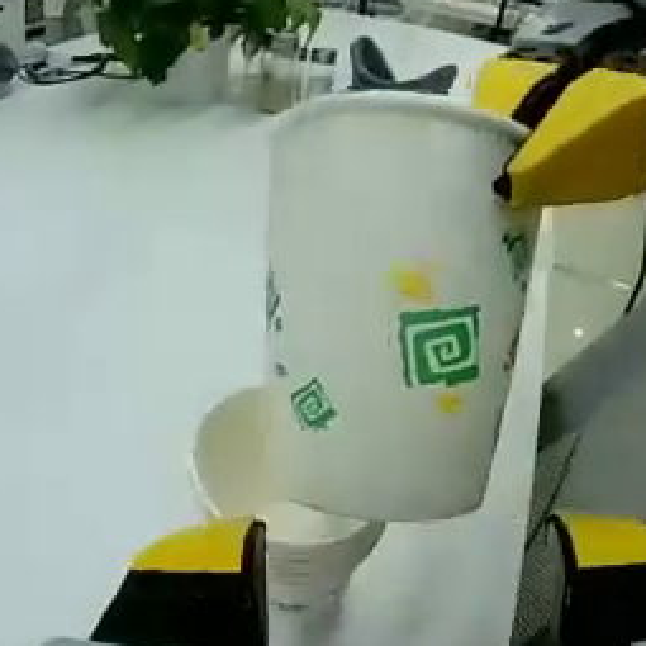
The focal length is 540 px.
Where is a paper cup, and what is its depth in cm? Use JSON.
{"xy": [399, 272], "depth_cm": 10.1}
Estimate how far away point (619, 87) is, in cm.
11.2
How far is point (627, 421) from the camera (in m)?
0.319
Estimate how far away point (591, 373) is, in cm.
36.7
